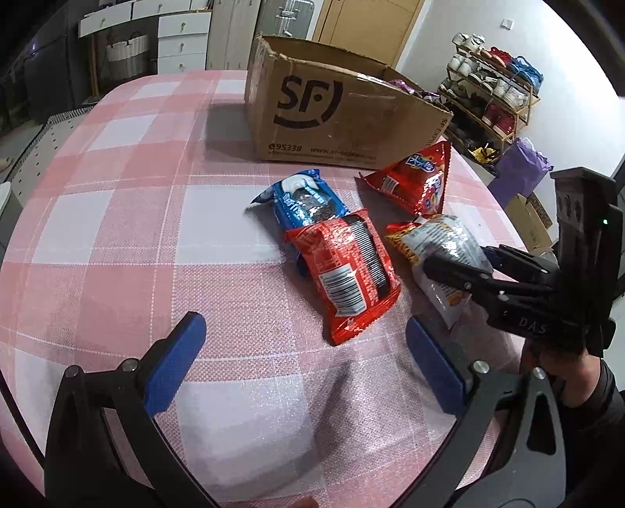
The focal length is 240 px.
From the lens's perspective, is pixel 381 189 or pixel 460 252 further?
pixel 381 189

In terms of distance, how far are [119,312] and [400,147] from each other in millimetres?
296

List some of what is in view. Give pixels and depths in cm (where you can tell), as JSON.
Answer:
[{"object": "red triangular chip bag", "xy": [414, 180], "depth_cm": 18.8}, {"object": "shoe rack", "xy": [492, 90]}, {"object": "red cookie pack", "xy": [344, 270], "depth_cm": 13.6}, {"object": "open cardboard SF box", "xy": [332, 113], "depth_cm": 19.0}, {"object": "blue cookie pack", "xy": [301, 199], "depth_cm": 16.7}]

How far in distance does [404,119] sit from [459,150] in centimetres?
160.1

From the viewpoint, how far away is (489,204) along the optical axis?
1.055 feet

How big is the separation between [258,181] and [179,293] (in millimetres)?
125

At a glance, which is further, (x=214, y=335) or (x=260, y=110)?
(x=260, y=110)

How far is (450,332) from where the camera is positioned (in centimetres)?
16.2

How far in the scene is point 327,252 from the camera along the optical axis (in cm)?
13.6

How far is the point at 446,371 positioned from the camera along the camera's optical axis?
67 mm

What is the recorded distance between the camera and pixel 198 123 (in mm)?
254

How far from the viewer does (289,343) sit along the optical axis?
13.7 cm

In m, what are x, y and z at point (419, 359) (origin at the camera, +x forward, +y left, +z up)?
(0.091, -0.051, -0.051)

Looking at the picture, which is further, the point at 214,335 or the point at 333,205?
the point at 333,205

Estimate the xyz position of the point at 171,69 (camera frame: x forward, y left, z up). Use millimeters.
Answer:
(1160, 946, 1244)

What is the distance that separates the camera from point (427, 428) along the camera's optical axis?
0.114 metres

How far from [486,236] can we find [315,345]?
11.26 inches

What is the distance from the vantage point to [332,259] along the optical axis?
0.444 feet
